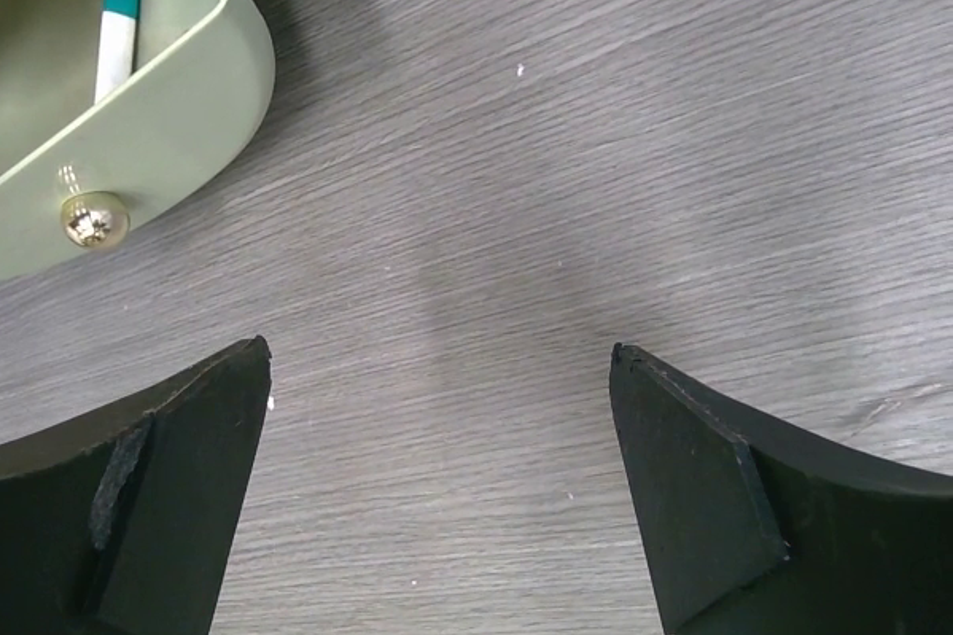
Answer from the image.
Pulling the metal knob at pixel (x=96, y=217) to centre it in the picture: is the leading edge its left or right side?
right

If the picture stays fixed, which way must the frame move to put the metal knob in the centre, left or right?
left

